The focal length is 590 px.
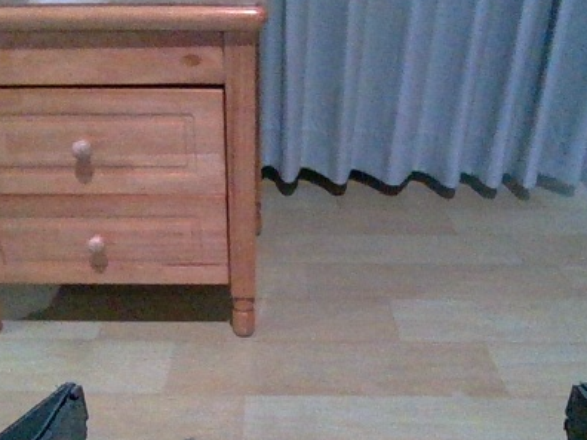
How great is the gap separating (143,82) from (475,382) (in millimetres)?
638

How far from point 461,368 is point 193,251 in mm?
453

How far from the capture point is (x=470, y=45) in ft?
3.872

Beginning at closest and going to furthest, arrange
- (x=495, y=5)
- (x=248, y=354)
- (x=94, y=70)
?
(x=94, y=70) < (x=248, y=354) < (x=495, y=5)

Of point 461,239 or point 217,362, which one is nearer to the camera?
point 217,362

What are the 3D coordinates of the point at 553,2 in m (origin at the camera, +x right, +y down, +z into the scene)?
(0.491, -0.410, 1.166)

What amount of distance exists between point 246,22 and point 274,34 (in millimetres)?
455

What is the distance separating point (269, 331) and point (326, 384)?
15.7cm

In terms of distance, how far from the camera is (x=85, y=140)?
0.781m

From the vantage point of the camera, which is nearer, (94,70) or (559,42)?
(94,70)

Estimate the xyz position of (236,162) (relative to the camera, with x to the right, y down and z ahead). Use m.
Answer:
(-0.077, -0.076, 0.799)

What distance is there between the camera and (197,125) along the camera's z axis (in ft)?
2.555

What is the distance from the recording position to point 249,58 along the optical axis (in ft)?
2.435

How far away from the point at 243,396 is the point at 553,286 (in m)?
0.644

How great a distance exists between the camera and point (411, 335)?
98.5 centimetres

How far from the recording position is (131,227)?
0.834m

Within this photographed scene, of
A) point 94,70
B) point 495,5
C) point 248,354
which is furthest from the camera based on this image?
point 495,5

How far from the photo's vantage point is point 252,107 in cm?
76.9

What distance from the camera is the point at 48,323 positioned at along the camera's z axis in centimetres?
98.1

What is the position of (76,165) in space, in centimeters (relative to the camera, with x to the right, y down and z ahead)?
(-29.3, -7.3, 79.5)

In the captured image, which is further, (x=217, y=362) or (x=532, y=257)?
(x=532, y=257)

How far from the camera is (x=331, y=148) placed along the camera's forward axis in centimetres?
127.0

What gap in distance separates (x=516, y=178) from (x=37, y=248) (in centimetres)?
102.8
